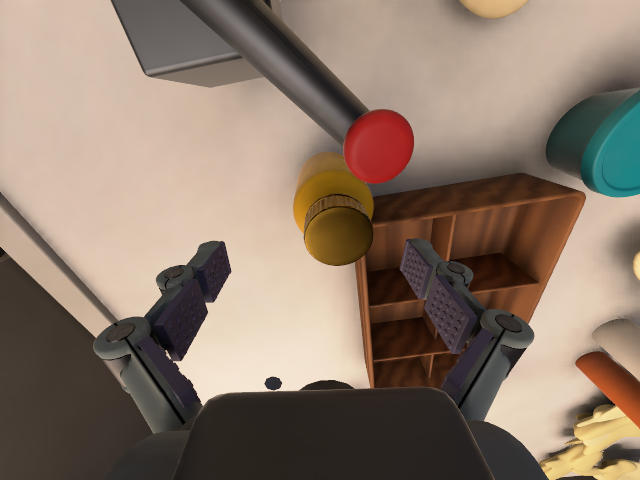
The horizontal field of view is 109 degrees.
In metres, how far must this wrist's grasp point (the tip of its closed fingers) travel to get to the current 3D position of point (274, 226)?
0.095

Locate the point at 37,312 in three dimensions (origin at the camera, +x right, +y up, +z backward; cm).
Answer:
(-145.9, -37.4, -117.4)

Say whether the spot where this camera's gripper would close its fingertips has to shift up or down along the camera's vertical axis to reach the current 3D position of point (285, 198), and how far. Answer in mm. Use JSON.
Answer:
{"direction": "up", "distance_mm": 47}

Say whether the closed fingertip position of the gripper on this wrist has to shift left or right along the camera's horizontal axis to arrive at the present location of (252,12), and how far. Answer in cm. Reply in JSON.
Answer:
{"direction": "left", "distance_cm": 1.7}

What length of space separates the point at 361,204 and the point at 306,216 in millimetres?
31

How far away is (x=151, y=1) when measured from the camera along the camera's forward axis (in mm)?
72

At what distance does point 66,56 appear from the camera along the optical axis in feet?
0.501

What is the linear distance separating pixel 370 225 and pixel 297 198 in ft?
0.162

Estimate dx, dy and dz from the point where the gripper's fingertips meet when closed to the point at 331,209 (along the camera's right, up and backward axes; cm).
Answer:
(0.8, 2.4, 3.3)

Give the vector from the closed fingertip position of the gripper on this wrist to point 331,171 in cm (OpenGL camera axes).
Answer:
(0.9, 4.9, 0.8)

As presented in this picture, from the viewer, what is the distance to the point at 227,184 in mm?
200

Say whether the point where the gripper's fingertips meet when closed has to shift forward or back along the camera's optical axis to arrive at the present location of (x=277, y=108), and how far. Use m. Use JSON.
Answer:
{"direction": "forward", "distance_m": 0.032}

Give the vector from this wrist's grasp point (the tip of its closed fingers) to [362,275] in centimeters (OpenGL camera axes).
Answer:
(3.7, -2.0, -4.8)

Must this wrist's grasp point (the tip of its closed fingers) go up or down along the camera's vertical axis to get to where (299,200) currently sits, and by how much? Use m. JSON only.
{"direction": "up", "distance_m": 0.033}

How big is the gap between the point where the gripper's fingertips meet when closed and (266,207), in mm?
95

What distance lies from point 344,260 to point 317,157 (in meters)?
0.090

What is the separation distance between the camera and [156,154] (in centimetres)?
18.6

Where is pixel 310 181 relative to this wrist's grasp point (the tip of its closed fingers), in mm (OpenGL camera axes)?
(-3, 43, 7)

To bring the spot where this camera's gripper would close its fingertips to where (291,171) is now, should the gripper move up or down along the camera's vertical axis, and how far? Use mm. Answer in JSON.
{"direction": "up", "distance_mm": 68}

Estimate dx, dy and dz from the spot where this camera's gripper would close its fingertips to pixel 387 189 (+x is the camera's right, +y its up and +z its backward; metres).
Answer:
(0.064, 0.055, -0.067)
